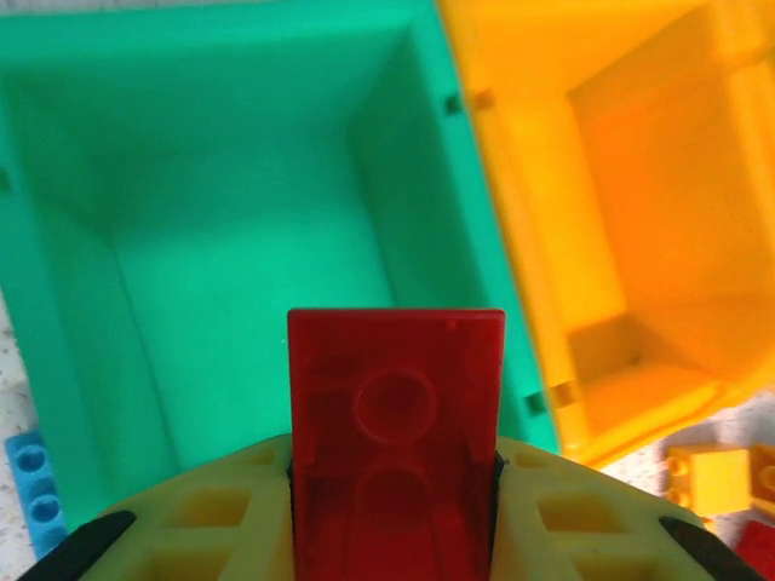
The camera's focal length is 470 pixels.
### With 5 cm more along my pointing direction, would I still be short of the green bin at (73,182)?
yes

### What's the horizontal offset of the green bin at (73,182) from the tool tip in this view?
left by 9.2 cm

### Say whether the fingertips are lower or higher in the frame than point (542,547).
higher

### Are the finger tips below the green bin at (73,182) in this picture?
yes

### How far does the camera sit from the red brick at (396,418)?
7.0 cm

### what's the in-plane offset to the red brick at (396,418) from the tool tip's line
right by 0.0 cm, then up by 2.4 cm

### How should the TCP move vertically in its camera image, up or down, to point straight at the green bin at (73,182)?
up

